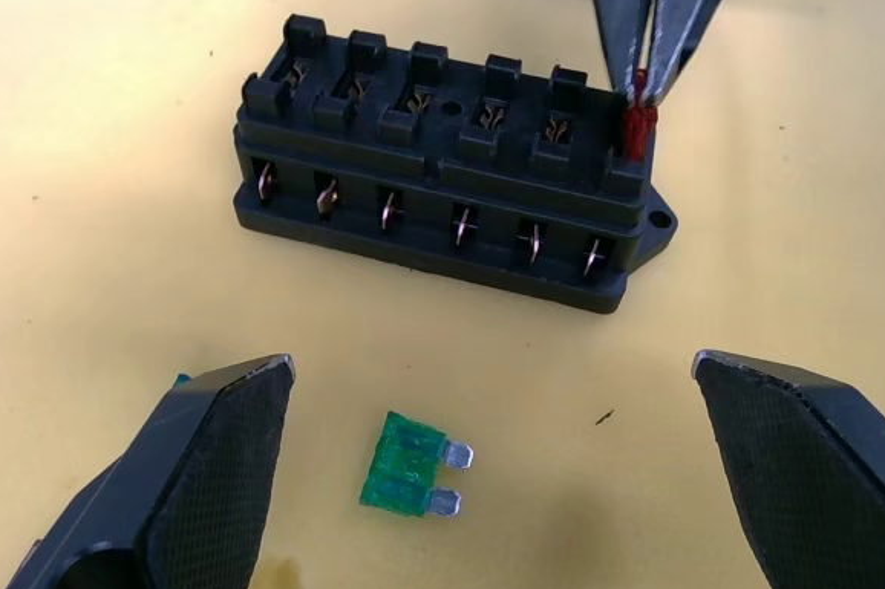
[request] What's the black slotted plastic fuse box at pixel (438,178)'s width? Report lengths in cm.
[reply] 5.0
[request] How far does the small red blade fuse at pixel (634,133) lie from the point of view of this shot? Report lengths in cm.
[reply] 12.0
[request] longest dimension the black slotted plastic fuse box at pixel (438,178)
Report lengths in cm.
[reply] 10.2
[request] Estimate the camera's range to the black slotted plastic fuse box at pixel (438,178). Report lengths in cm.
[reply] 13.2
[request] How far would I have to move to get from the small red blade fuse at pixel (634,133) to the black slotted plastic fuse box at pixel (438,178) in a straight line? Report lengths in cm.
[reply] 4.1
